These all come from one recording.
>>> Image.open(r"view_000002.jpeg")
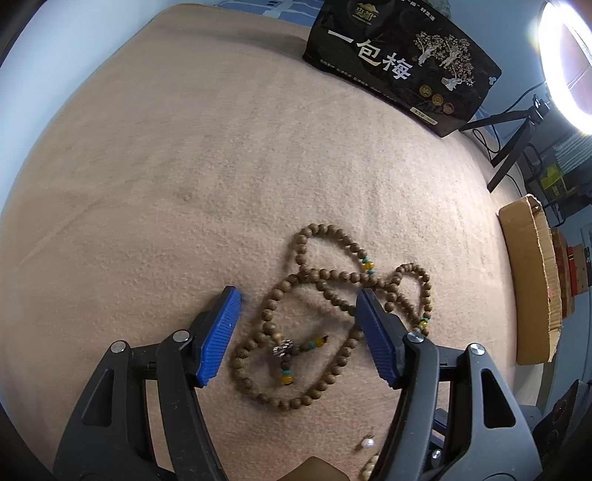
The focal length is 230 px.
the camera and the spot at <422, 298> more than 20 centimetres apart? Nope
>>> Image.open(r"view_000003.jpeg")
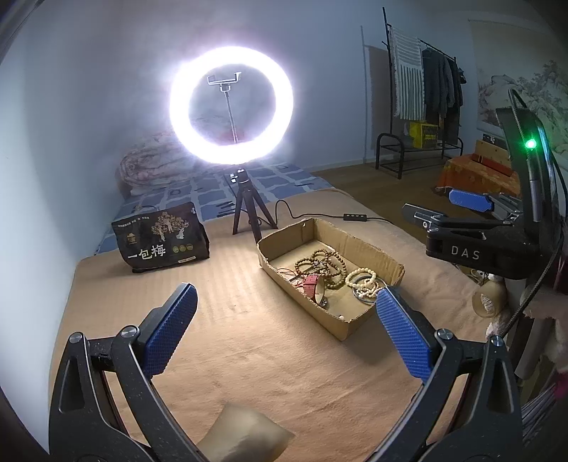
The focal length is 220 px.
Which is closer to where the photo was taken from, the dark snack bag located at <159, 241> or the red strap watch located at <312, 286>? The red strap watch
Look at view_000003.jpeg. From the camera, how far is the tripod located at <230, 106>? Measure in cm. 39.8 centimetres
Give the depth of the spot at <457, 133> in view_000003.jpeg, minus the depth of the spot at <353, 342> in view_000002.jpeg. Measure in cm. 161.1 centimetres
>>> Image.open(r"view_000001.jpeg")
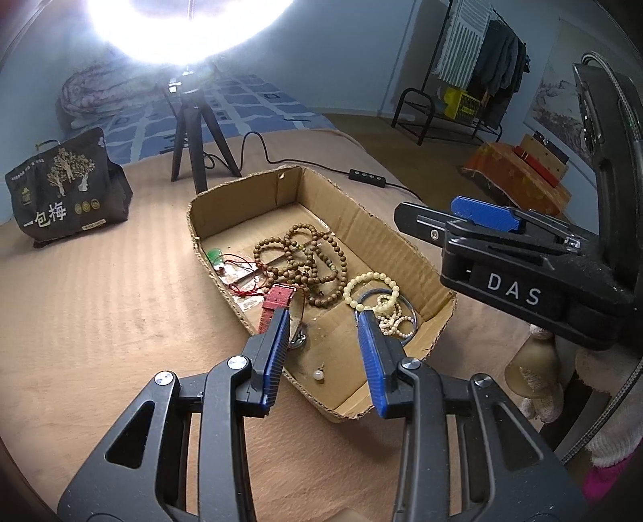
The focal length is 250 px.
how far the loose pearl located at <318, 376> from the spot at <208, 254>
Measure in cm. 17.3 centimetres
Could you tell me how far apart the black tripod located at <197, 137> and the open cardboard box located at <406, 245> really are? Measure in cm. 28.5 centimetres
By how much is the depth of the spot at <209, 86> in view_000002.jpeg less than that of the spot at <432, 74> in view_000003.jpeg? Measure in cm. 124.1 centimetres
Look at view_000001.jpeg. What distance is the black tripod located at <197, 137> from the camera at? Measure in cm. 26.2 centimetres
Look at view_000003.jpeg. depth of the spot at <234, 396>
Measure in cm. 23.2 centimetres
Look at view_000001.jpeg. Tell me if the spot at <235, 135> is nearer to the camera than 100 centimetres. Yep
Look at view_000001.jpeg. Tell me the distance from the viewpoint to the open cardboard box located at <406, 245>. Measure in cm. 25.2 centimetres
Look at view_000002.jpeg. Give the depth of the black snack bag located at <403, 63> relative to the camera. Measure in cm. 19.2 centimetres
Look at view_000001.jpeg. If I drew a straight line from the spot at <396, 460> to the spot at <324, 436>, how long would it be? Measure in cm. 7.4 centimetres
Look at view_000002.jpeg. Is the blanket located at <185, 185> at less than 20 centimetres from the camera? Yep
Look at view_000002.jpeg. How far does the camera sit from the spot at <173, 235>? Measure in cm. 11.5 centimetres
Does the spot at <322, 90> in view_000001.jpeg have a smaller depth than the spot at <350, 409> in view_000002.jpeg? Nope
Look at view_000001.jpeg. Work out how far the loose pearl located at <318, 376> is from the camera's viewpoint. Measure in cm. 20.0 centimetres
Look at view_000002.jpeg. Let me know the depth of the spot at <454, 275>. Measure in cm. 17.2 centimetres
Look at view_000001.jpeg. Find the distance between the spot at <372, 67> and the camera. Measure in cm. 147.1 centimetres
